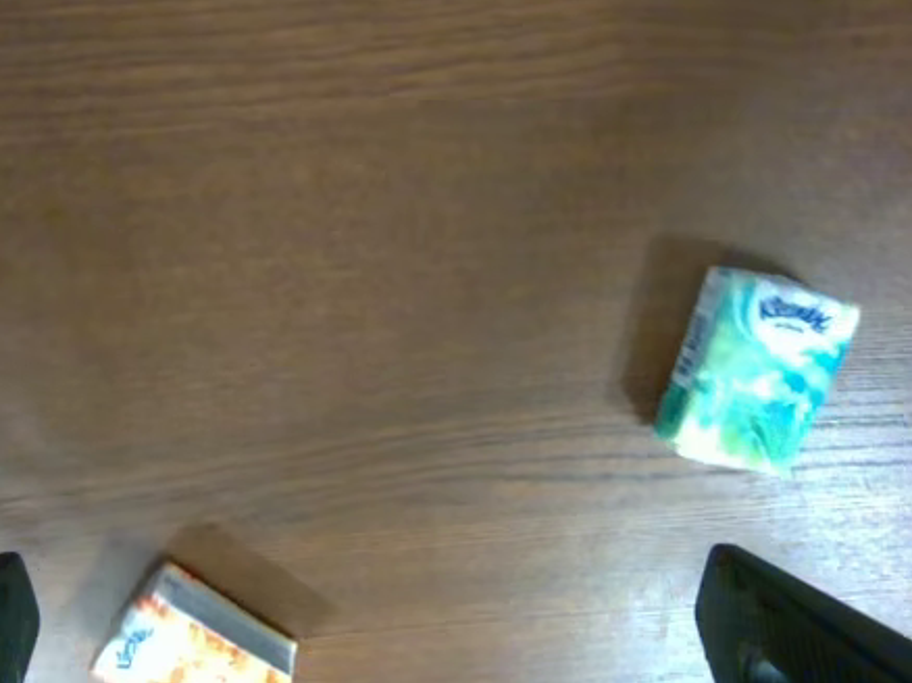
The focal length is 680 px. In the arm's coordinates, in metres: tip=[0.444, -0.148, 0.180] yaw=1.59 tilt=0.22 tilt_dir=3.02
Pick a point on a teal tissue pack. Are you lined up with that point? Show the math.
Teal tissue pack: pixel (771, 332)
Where the gripper would land: (356, 319)
Error right in the image ≈ 0.156 m
Error up in the image ≈ 0.002 m
Image right, in the arm's axes = (cos(yaw), sin(yaw)) = (cos(1.59), sin(1.59)) = (-0.019, 1.000)
Image up, in the arm's axes = (-sin(yaw), cos(yaw)) = (-1.000, -0.019)
Move = error right × image right + error up × image up = 0.156 × (-0.019, 1.000) + 0.002 × (-1.000, -0.019) = (-0.005, 0.156) m
New position = tip + move = (0.444, -0.148) + (-0.005, 0.156) = (0.439, 0.008) m
Length of the move = √((-0.005)² + 0.156²) = 0.156 m
Lined up (within 0.02 m)? 0.156 ≥ 0.02, so no
